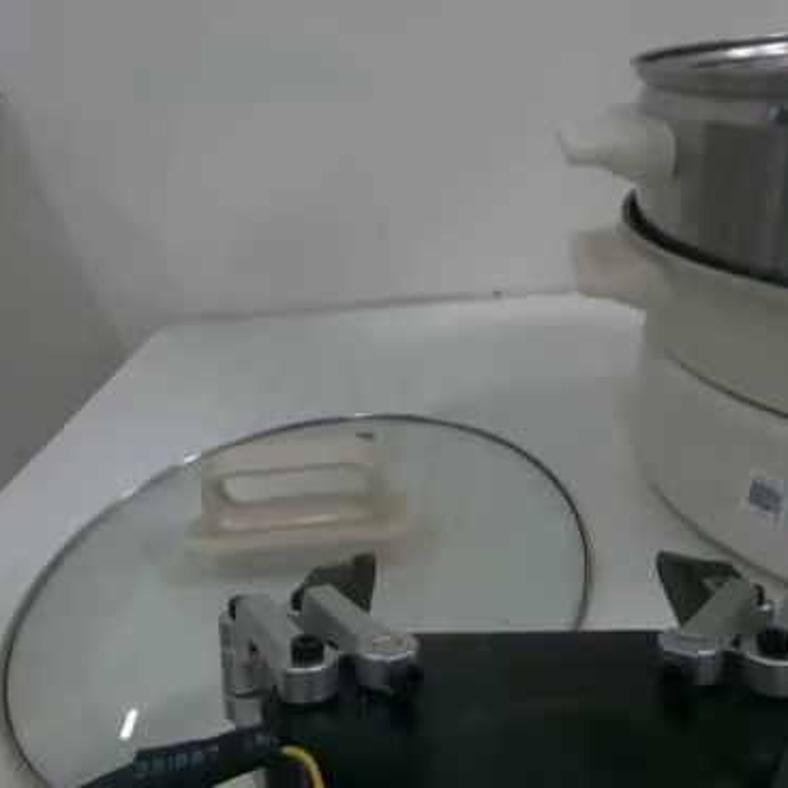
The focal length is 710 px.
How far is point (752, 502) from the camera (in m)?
0.311
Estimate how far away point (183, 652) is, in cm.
32.8
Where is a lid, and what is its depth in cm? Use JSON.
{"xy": [129, 619], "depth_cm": 34.9}
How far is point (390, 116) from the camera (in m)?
0.613
